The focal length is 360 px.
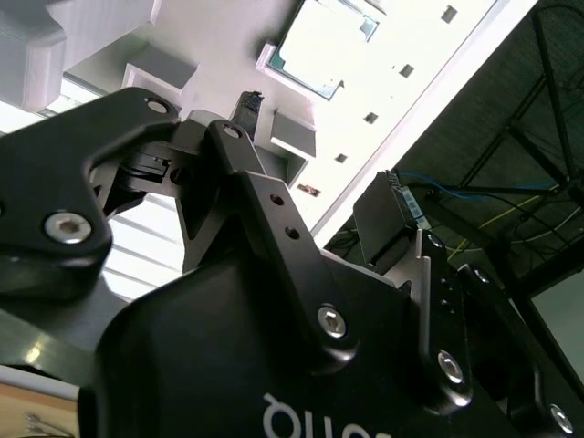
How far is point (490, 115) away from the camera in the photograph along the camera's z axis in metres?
1.10

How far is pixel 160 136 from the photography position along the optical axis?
0.10 meters

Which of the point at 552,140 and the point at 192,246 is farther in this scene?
the point at 552,140

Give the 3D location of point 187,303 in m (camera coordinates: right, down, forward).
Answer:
(-0.019, 0.016, 0.067)

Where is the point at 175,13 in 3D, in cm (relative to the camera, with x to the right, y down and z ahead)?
(-7.1, -12.7, 22.2)

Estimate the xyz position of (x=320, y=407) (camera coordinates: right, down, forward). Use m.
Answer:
(0.005, 0.033, 0.063)

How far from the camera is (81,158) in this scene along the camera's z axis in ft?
0.24

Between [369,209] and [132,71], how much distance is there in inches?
6.24

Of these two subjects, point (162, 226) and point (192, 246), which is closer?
point (192, 246)

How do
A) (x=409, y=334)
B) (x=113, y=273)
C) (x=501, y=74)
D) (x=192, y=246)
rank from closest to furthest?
(x=409, y=334) < (x=192, y=246) < (x=113, y=273) < (x=501, y=74)

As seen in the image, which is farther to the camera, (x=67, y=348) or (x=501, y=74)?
(x=501, y=74)

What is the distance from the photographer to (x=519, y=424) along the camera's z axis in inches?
3.44

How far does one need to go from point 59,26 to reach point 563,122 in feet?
3.51

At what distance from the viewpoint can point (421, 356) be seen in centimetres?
7.5

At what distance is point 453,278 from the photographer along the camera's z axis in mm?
110

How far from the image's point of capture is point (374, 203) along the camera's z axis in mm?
151

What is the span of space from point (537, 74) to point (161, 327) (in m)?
1.28

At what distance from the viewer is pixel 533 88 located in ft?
3.40

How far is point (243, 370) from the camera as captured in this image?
0.201ft

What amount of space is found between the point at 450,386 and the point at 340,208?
10.06 inches

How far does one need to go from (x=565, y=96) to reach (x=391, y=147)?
1117 millimetres

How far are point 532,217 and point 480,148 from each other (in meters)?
0.38

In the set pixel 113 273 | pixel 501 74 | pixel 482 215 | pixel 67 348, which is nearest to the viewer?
pixel 67 348
